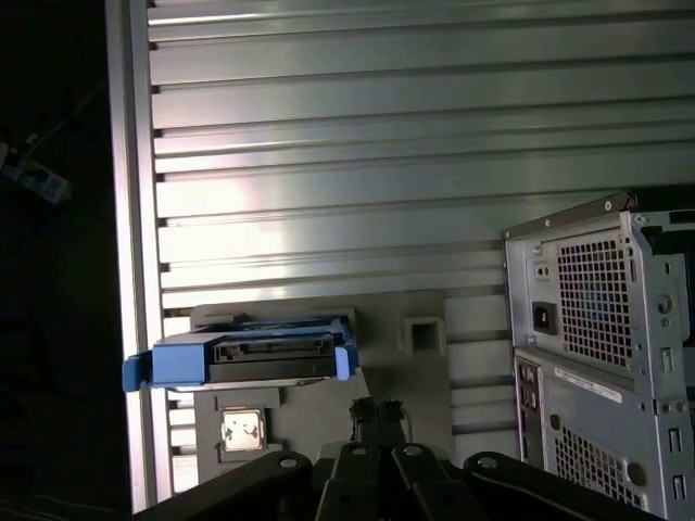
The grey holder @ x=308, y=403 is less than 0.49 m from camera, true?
Yes.
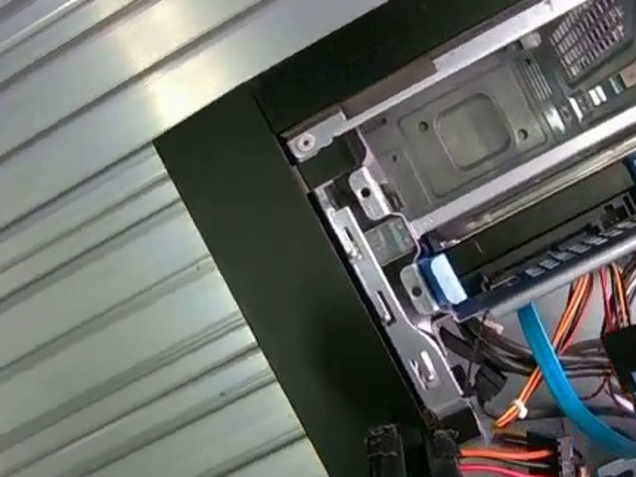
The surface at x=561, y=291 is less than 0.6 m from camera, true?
Yes.
